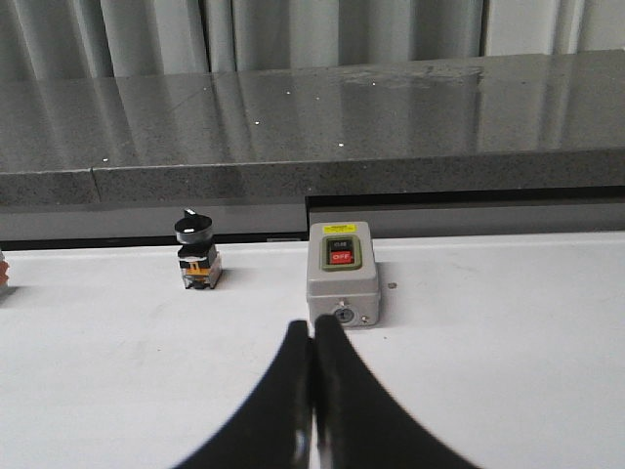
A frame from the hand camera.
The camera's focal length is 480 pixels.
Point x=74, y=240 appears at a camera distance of 56 cm.
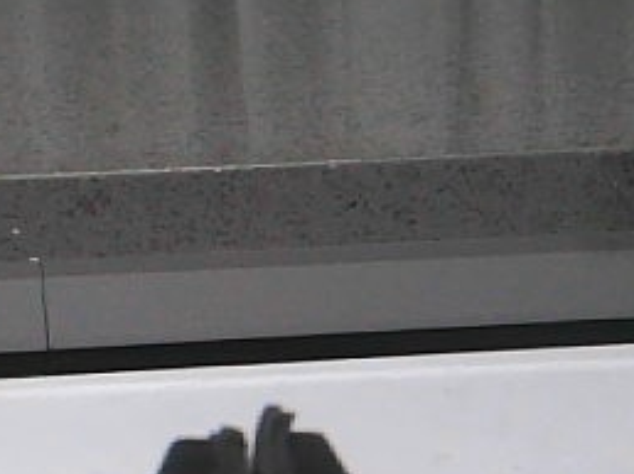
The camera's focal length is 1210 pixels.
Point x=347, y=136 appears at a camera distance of 53 cm.
